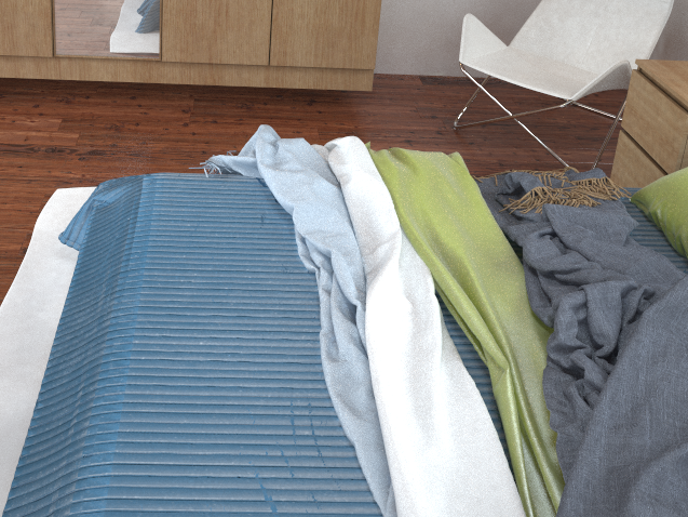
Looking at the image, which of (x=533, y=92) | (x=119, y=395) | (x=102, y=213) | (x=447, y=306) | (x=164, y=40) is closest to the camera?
(x=119, y=395)

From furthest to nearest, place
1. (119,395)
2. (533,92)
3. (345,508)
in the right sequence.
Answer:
1. (533,92)
2. (119,395)
3. (345,508)

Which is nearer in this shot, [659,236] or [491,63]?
[659,236]

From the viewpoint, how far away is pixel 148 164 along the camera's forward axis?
3.40m

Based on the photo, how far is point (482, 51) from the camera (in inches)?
150

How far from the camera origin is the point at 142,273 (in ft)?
7.30

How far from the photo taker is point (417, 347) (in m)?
2.01

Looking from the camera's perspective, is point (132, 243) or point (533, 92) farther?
point (533, 92)

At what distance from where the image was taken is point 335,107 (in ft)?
13.3

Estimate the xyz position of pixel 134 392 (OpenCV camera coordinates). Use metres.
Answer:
(-0.41, 0.26, 1.86)

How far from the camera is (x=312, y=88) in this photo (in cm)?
389

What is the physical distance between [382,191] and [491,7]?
7.25 ft

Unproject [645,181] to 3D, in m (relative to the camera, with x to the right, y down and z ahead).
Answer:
(1.00, -0.26, 3.24)

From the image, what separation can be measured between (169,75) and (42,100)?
56 centimetres

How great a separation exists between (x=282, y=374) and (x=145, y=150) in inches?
70.3

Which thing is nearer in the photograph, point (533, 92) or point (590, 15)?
point (590, 15)

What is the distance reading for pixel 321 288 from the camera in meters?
2.17

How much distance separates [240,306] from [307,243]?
0.97 ft

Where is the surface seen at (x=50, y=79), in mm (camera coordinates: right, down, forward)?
(-1310, -785, 4062)

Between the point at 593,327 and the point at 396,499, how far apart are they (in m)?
0.58

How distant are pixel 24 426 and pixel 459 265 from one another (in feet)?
3.45

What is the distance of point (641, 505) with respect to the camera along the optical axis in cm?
153

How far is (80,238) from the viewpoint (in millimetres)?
2712
